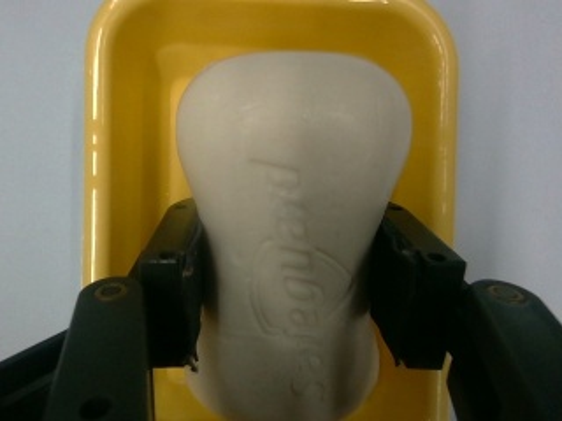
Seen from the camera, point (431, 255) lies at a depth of 7.5 centimetres.
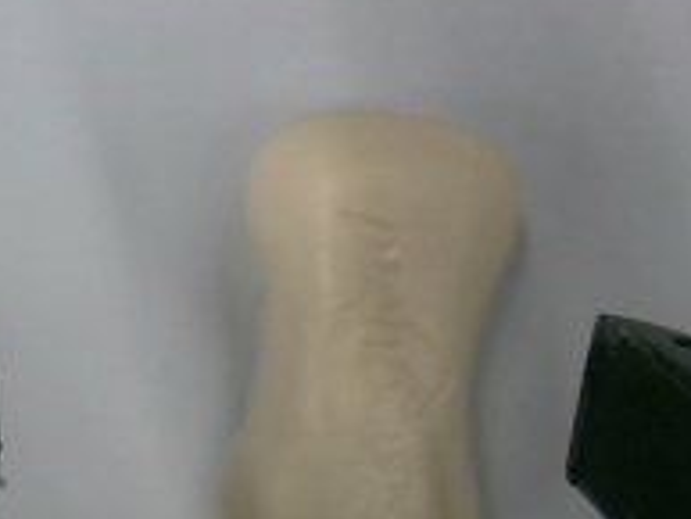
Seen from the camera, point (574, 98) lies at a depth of 18.1 centimetres.
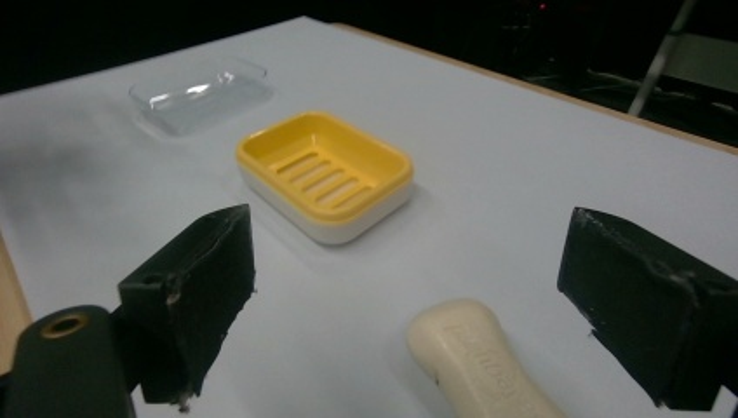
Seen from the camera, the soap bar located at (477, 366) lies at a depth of 17.1 centimetres.
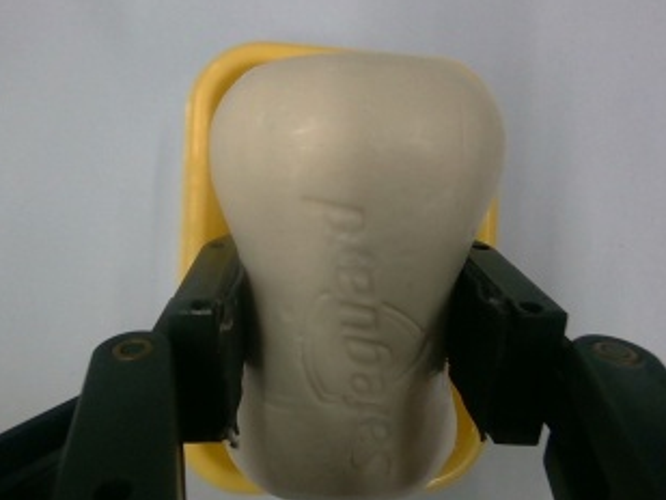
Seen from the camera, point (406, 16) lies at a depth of 17.7 centimetres.
